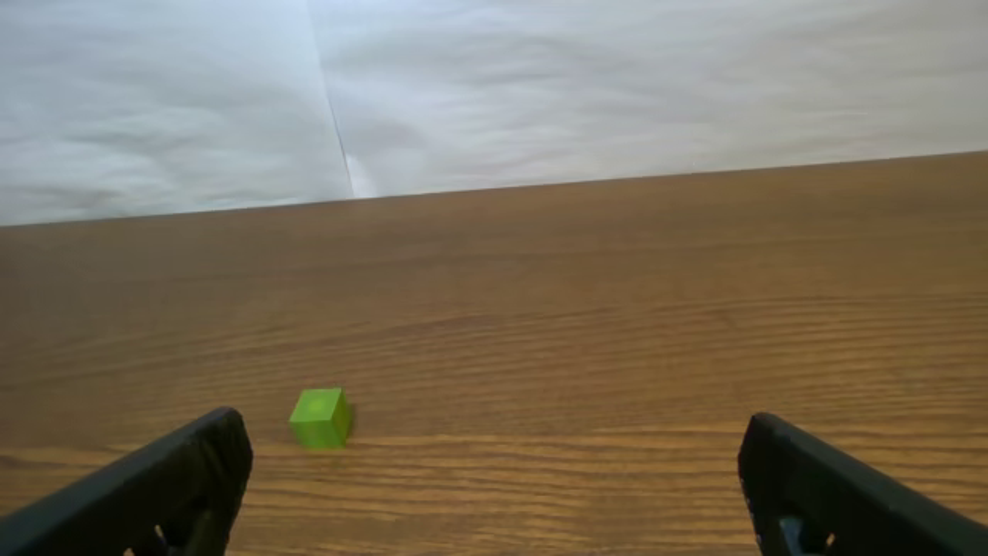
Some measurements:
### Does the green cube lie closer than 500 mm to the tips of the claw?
Yes

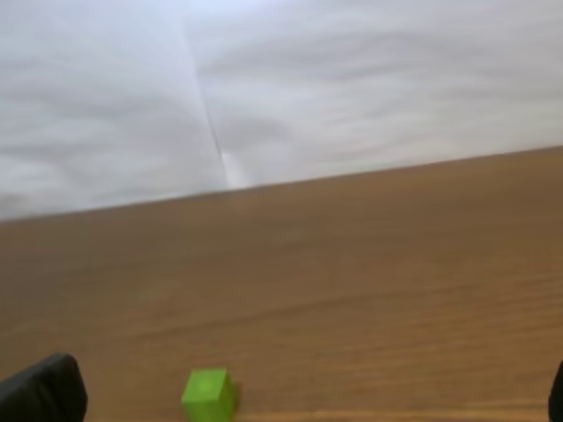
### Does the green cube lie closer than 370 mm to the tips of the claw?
Yes

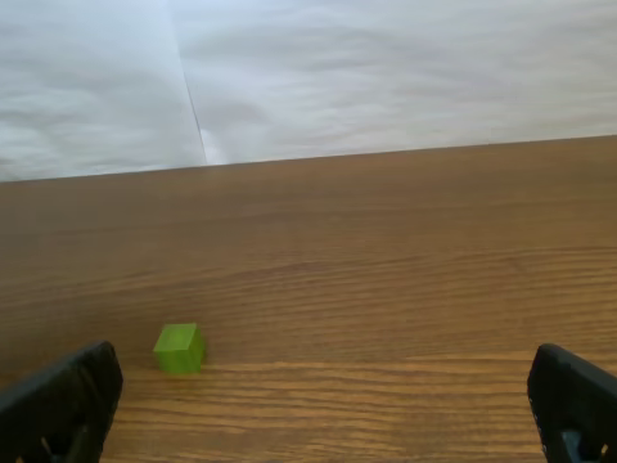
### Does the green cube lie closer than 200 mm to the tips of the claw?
No

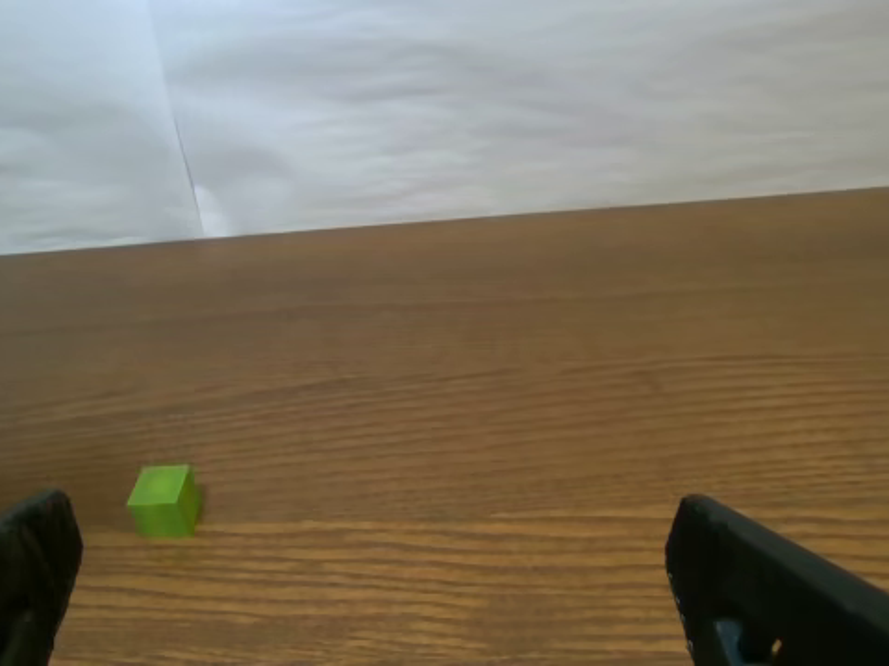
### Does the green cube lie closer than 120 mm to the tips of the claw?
No

